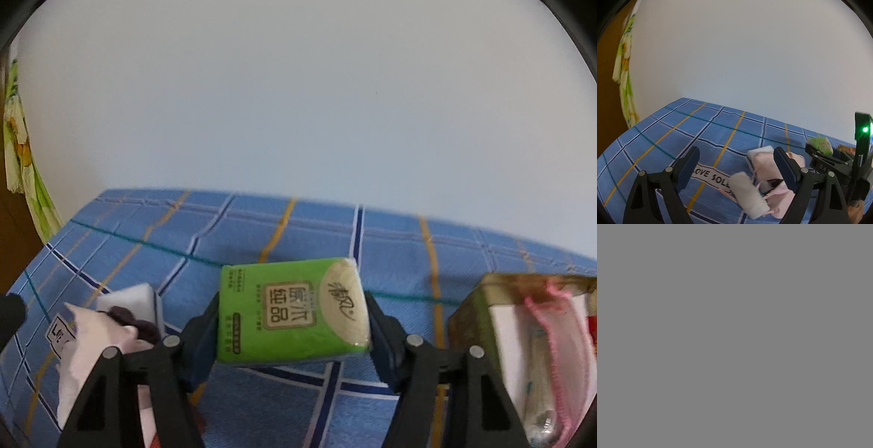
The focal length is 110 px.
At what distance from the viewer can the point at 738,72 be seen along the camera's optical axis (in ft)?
1.10

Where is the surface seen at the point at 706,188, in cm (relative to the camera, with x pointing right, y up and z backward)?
(-4.7, -11.4, -14.1)

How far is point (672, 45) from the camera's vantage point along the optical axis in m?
0.34

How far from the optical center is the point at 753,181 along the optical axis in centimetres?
16.6

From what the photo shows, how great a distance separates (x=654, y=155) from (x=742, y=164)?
192 millimetres

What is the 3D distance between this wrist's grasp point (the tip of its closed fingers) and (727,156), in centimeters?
9.4

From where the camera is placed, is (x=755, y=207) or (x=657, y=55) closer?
(x=755, y=207)

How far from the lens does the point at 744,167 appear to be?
192 millimetres

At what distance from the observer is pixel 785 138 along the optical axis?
0.28m

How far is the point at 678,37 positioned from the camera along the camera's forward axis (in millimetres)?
315

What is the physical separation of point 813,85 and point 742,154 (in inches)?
12.39

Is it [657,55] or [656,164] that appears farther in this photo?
[657,55]

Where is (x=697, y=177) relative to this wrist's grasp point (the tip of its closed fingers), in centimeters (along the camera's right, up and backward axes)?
(-6.6, -6.8, -2.5)

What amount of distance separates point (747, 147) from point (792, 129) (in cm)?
19.2

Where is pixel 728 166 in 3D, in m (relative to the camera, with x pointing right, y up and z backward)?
(-0.014, -0.093, -0.188)

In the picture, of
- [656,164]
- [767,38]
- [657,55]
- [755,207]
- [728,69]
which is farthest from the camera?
[657,55]

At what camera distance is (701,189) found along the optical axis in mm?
137

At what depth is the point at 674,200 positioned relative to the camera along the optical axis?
0.128 feet

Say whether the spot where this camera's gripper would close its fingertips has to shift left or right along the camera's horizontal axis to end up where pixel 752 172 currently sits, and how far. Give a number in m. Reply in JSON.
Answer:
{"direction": "right", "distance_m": 0.031}

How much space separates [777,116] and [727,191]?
0.30m

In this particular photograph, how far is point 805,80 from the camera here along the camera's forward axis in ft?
0.91

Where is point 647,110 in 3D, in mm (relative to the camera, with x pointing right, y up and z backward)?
(-692, 64, -620)

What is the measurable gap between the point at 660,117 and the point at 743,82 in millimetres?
307

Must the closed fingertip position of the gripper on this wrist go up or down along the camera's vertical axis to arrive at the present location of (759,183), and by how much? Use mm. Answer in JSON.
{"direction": "down", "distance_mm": 70}

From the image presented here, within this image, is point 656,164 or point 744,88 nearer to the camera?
point 656,164

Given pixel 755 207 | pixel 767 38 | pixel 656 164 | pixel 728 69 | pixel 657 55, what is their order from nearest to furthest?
pixel 755 207
pixel 656 164
pixel 767 38
pixel 728 69
pixel 657 55

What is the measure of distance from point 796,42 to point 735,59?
21.4cm
